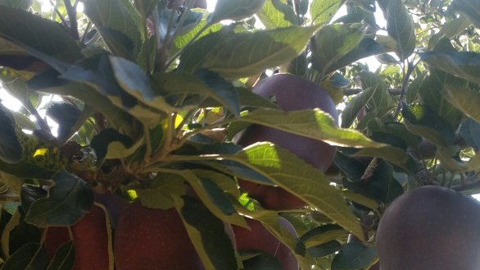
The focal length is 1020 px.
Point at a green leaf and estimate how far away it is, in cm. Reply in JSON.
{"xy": [320, 130], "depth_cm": 68.1}
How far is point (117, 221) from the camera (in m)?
0.722
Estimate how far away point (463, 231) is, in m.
0.773
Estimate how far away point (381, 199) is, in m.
0.784
